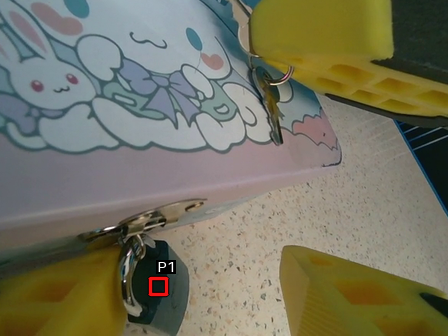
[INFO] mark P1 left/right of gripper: left
